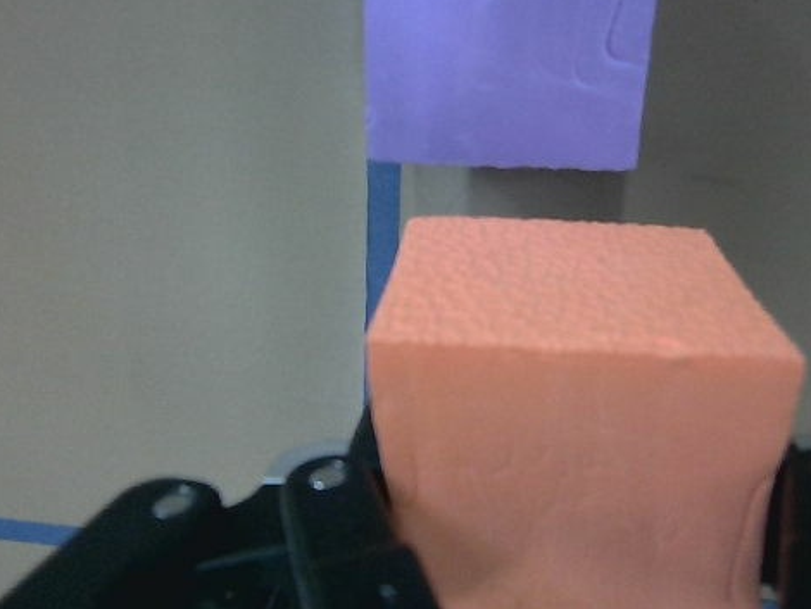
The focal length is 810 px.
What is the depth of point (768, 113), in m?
0.230
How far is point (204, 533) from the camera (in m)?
0.095
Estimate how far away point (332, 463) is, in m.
0.108
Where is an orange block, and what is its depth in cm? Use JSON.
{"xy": [582, 413], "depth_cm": 10.6}
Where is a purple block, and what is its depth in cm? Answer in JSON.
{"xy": [513, 7], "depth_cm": 16.3}
